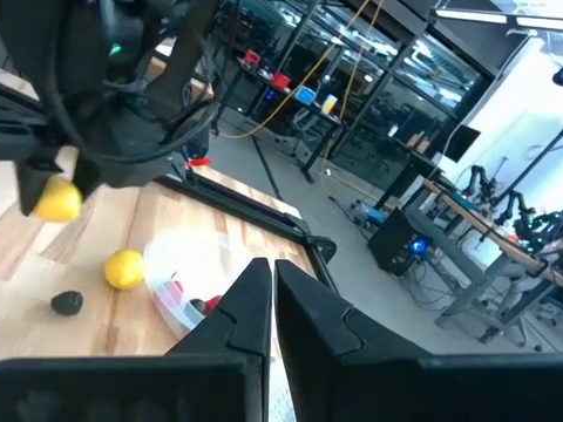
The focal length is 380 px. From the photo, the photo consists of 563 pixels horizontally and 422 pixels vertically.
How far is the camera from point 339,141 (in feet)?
16.330

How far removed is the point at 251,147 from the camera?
4.575 metres

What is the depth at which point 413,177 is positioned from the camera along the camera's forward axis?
4.591m

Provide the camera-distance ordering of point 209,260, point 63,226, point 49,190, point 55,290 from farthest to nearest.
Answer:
point 209,260 > point 63,226 > point 55,290 > point 49,190

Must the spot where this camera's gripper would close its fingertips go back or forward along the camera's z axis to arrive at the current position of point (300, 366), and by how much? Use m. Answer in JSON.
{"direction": "back", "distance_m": 0.030}

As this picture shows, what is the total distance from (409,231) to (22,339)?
3.585 m

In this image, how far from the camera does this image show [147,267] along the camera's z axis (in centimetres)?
40.8

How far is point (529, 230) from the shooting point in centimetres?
339.1

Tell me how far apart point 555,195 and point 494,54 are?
1.783m

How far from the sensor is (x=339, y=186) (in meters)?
5.196

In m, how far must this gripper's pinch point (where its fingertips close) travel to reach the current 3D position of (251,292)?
0.028

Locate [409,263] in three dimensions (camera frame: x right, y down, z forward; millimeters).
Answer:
(1179, 484, 3672)

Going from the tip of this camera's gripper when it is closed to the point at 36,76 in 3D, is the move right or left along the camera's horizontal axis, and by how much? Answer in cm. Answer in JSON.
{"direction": "left", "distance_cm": 16.6}

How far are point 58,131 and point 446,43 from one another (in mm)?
5261

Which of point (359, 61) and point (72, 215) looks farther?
point (359, 61)

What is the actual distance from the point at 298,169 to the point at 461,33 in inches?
96.73

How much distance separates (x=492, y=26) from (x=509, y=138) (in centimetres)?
133.8

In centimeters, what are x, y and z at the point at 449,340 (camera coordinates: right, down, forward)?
(134.1, 104.1, 320.0)

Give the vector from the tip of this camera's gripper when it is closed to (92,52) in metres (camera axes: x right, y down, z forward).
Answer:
(-0.123, -0.122, 0.126)

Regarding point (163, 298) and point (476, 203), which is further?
point (476, 203)

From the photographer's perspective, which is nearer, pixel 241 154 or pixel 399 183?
pixel 241 154

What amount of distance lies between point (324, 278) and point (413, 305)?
2971 mm

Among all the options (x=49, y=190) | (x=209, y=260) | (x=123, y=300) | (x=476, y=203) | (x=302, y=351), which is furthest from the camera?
(x=476, y=203)

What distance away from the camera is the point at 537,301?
3.560 metres

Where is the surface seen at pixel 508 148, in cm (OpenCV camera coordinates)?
(276.1, -76.9, 493.5)

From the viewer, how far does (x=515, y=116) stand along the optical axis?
489.7 cm

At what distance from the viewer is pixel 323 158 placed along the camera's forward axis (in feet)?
16.875
